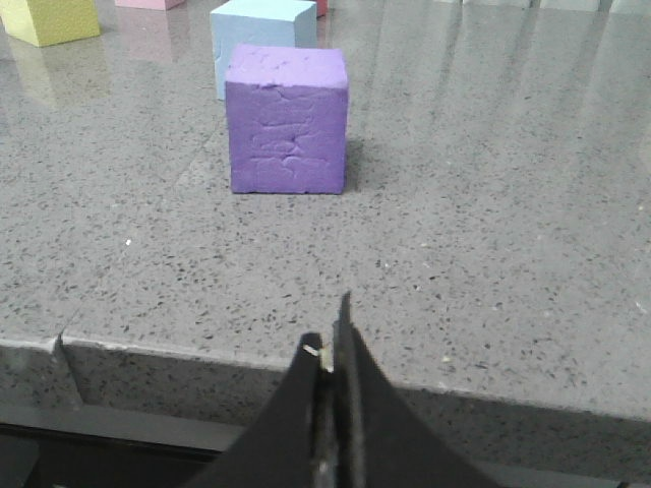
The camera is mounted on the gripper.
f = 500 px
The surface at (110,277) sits 0.21 metres from the camera.
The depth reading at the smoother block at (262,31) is 0.33 metres.
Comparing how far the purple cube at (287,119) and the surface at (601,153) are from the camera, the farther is the surface at (601,153).
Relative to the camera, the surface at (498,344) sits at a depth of 0.19 metres.
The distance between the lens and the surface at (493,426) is 0.17 metres.
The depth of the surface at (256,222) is 0.24 metres.
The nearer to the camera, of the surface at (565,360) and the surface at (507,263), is the surface at (565,360).
